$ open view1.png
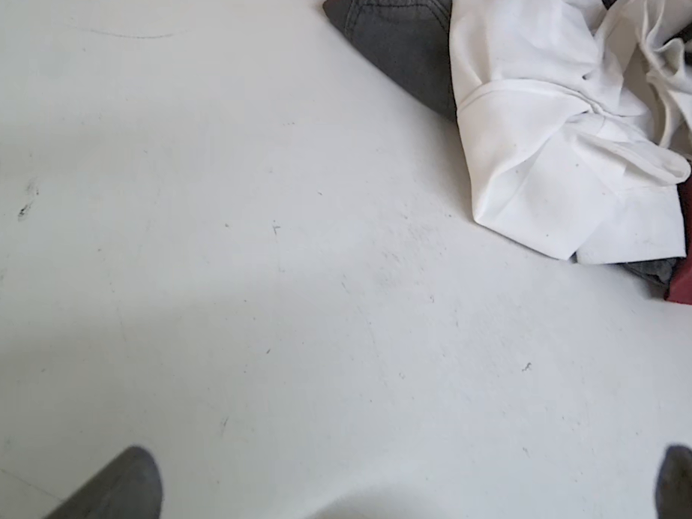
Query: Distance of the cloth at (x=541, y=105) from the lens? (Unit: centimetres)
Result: The camera is 34.7cm from the cloth at (x=541, y=105).
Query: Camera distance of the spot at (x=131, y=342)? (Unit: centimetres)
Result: The camera is 26.3cm from the spot at (x=131, y=342).
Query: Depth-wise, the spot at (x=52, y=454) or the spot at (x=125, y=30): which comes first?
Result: Should be the spot at (x=52, y=454).
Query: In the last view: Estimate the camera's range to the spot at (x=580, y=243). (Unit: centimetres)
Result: I'd estimate 36.0cm.
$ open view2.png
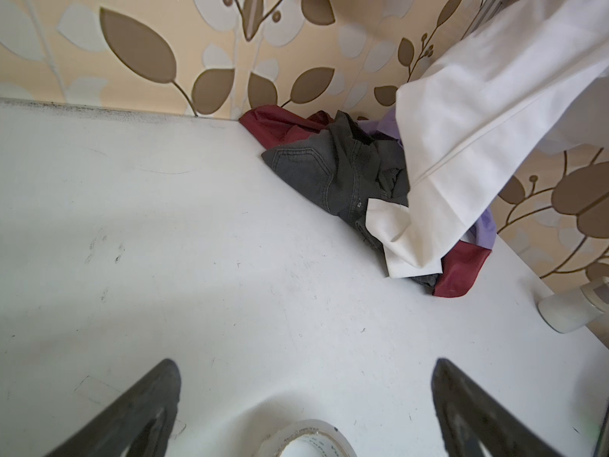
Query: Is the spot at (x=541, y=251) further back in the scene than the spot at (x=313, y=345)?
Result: yep
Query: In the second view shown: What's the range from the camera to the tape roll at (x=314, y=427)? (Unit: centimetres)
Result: The tape roll at (x=314, y=427) sits about 20.6cm away.
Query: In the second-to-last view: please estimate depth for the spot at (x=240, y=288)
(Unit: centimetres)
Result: Maybe 29.1cm.
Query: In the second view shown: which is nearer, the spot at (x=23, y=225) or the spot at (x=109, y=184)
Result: That's the spot at (x=23, y=225).
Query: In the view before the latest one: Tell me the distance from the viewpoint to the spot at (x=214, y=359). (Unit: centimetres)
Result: About 27.0cm.
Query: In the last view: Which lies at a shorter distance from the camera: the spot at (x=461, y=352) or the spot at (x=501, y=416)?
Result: The spot at (x=501, y=416) is the nearer one.
